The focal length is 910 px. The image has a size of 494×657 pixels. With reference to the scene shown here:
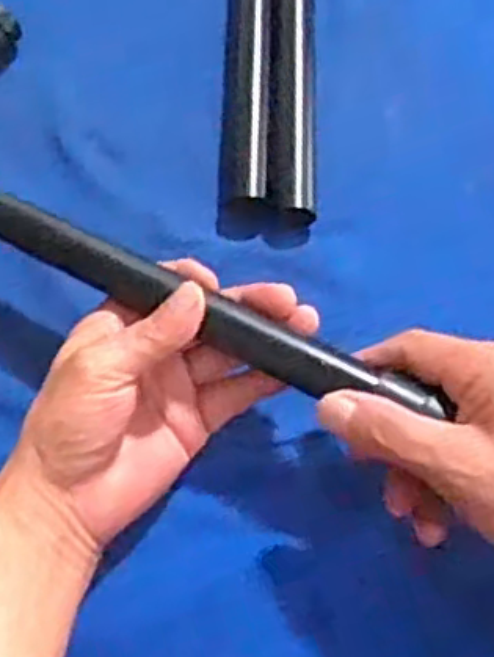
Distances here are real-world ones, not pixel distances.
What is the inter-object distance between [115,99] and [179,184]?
0.227 ft

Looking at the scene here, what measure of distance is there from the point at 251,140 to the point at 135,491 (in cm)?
20.6

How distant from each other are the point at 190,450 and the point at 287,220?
13.8cm

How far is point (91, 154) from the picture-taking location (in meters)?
0.529

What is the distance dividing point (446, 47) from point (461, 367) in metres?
0.234

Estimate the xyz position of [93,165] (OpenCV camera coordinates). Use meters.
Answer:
(-0.090, -0.096, 0.527)

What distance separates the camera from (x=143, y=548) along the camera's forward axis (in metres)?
0.456

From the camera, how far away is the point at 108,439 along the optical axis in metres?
0.415

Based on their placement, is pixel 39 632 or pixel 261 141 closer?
pixel 39 632

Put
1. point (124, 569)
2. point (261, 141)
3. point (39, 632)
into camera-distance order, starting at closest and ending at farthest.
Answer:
point (39, 632) → point (124, 569) → point (261, 141)

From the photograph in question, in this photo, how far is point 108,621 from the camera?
44.4cm

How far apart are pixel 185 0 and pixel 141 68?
59 mm

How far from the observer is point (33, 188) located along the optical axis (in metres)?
0.522

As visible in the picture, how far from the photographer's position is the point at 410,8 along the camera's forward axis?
1.805 ft

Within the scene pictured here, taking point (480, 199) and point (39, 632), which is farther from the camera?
point (480, 199)

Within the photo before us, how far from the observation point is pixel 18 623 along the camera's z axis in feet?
1.270

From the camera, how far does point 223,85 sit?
0.538 metres

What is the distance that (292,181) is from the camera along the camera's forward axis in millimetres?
503

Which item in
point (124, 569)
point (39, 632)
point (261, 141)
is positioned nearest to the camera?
point (39, 632)

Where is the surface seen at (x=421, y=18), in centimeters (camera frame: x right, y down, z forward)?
(10.5, -18.7, 54.7)

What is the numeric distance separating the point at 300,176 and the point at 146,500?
0.635 ft

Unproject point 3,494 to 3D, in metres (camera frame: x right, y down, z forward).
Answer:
(-0.109, 0.074, 0.412)
